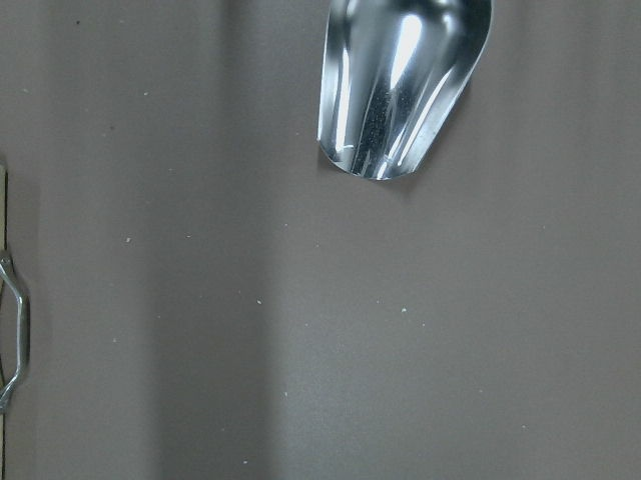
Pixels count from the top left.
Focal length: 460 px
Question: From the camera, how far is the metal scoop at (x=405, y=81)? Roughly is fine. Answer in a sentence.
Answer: The range from the camera to the metal scoop at (x=405, y=81) is 29 centimeters.

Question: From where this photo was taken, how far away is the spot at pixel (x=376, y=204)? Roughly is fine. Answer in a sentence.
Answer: The camera is separated from the spot at pixel (x=376, y=204) by 32 centimeters.

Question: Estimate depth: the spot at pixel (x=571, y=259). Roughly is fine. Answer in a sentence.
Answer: In camera coordinates, the spot at pixel (x=571, y=259) has a depth of 32 centimeters.

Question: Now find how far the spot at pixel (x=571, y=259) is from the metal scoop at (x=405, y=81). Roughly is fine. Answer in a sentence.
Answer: The distance from the metal scoop at (x=405, y=81) to the spot at pixel (x=571, y=259) is 17 centimeters.

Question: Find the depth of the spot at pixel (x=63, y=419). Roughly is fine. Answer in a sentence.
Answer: Looking through the camera, the spot at pixel (x=63, y=419) is about 34 centimeters away.

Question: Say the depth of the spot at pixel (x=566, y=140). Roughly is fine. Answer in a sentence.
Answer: Relative to the camera, the spot at pixel (x=566, y=140) sits at a depth of 32 centimeters.

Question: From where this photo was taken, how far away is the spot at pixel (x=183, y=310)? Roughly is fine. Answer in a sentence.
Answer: In camera coordinates, the spot at pixel (x=183, y=310) has a depth of 33 centimeters.

